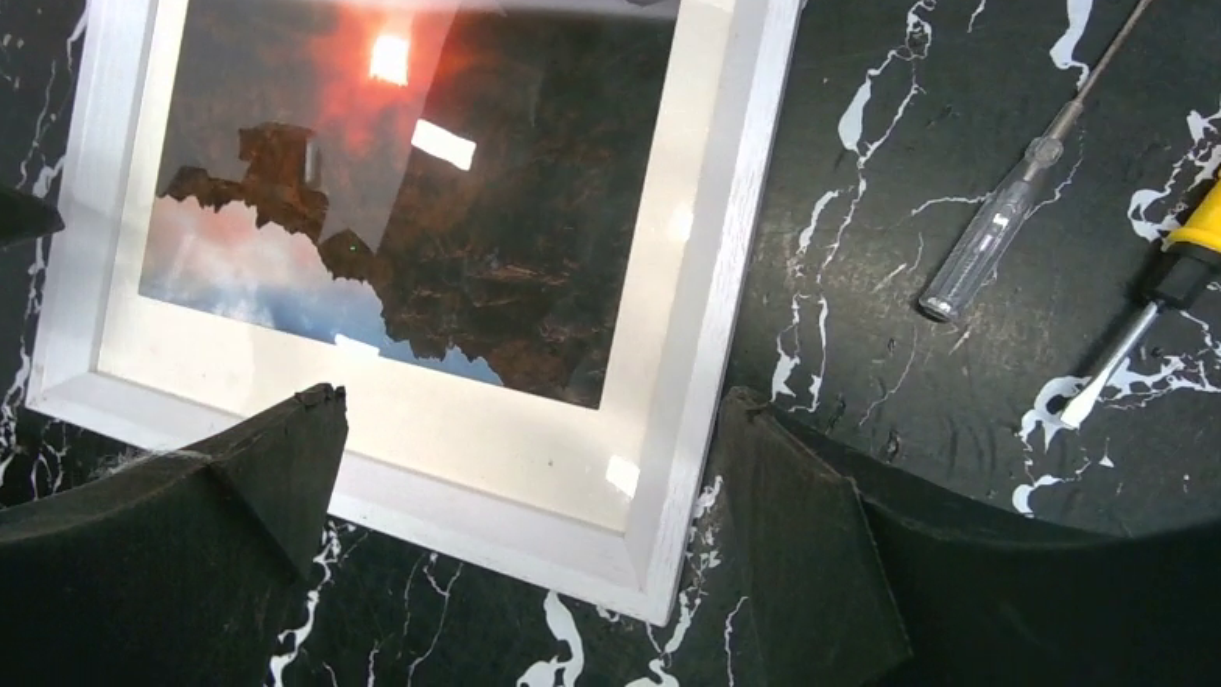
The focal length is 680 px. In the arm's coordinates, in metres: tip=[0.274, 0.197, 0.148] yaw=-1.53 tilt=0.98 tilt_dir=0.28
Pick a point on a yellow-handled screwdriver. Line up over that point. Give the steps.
Yellow-handled screwdriver: at (1185, 270)
Going straight down, the gripper lands at: (642, 382)
Gap right in the picture ≈ 0.176 m
Gap up in the picture ≈ 0.036 m
Picture right, in the arm's axes = (cos(yaw), sin(yaw)) = (cos(-1.53), sin(-1.53)) = (0.041, -0.999)
Picture up, in the arm's axes = (-sin(yaw), cos(yaw)) = (0.999, 0.041)
Move = gap right × picture right + gap up × picture up = 0.176 × (0.041, -0.999) + 0.036 × (0.999, 0.041) = (0.043, -0.174) m
Target = tip + move = (0.274, 0.197) + (0.043, -0.174) = (0.317, 0.023) m
Distance to move = √(0.043² + (-0.174)²) = 0.179 m
Already lined up (within 0.02 m)? 0.179 ≥ 0.02, so no
